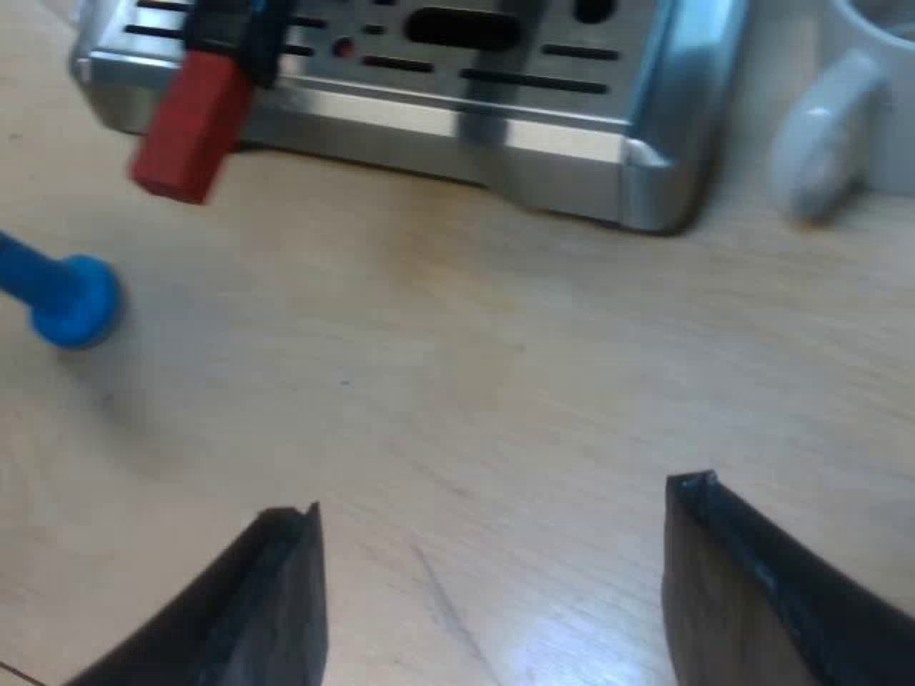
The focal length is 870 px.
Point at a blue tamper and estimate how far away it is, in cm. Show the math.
Pixel: (65, 293)
Endpoints: (43, 337), (65, 257)
Span in pixels = √((65 − 43)² + (337 − 257)²) = 83 px
Real span ≈ 4.2 cm
Depth = focal length × real span / span in pixels = 870 × 4.2 / 83 = 44.0 cm
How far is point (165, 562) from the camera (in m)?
0.41
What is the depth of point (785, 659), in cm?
8.4
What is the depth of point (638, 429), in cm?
36.5
